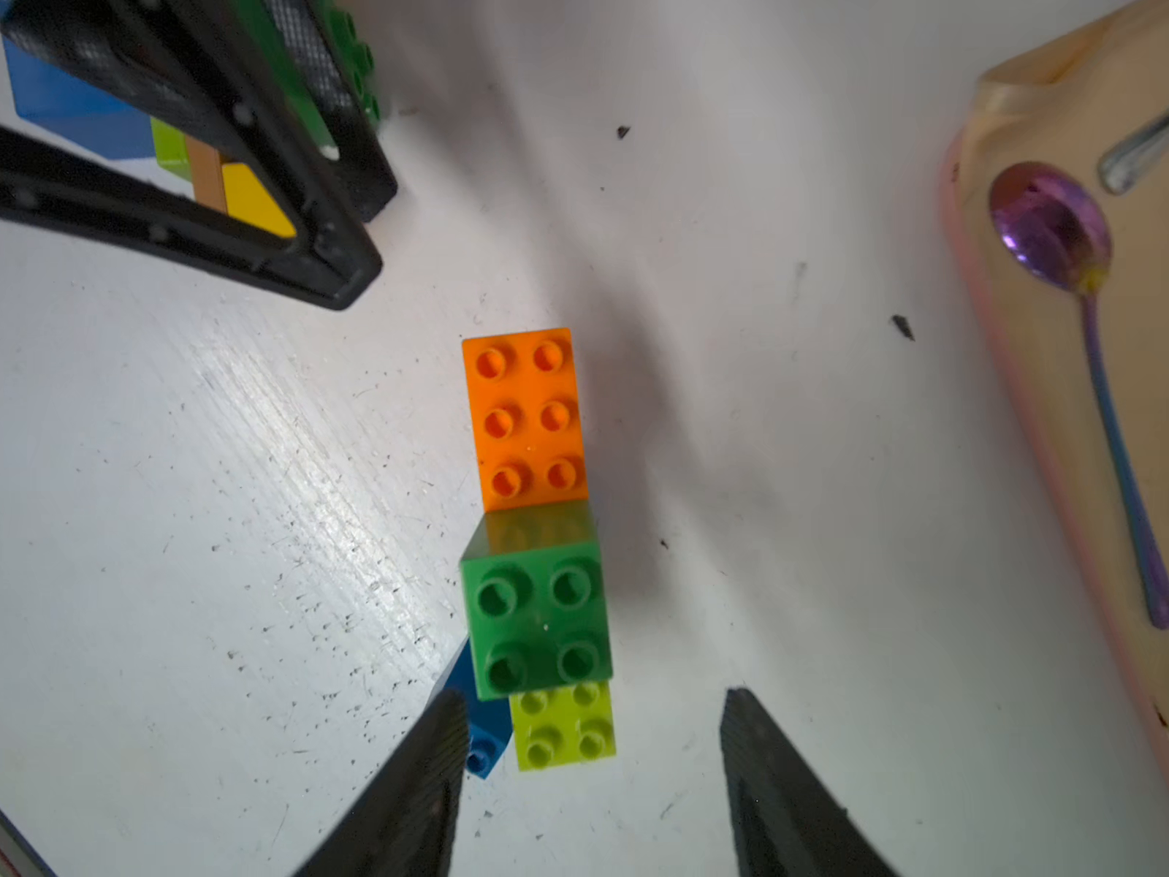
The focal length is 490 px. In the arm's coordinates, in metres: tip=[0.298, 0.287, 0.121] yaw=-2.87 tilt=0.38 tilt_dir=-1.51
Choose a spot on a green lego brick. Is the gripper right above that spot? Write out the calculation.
Green lego brick: at (532, 561)
Where the gripper would land: (585, 666)
Error right in the picture ≈ -0.013 m
Error up in the picture ≈ 0.022 m
Picture right, in the arm's axes = (cos(yaw), sin(yaw)) = (cos(-2.87), sin(-2.87)) = (-0.963, -0.268)
Picture up, in the arm's axes = (-sin(yaw), cos(yaw)) = (0.268, -0.963)
Move = error right × picture right + error up × picture up = -0.013 × (-0.963, -0.268) + 0.022 × (0.268, -0.963) = (0.018, -0.018) m
Target = tip + move = (0.298, 0.287) + (0.018, -0.018) = (0.316, 0.269) m
Length of the move = √(0.018² + (-0.018)²) = 0.025 m
Lined up (within 0.02 m)? 0.025 ≥ 0.02, so no
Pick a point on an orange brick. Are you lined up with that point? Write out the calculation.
Orange brick: at (522, 385)
Where the gripper would land: (585, 666)
Error right in the picture ≈ -0.016 m
Error up in the picture ≈ 0.058 m
Picture right, in the arm's axes = (cos(yaw), sin(yaw)) = (cos(-2.87), sin(-2.87)) = (-0.963, -0.268)
Picture up, in the arm's axes = (-sin(yaw), cos(yaw)) = (0.268, -0.963)
Move = error right × picture right + error up × picture up = -0.016 × (-0.963, -0.268) + 0.058 × (0.268, -0.963) = (0.031, -0.052) m
Target = tip + move = (0.298, 0.287) + (0.031, -0.052) = (0.329, 0.235) m
Length of the move = √(0.031² + (-0.052)²) = 0.061 m
Lined up (within 0.02 m)? 0.061 ≥ 0.02, so no
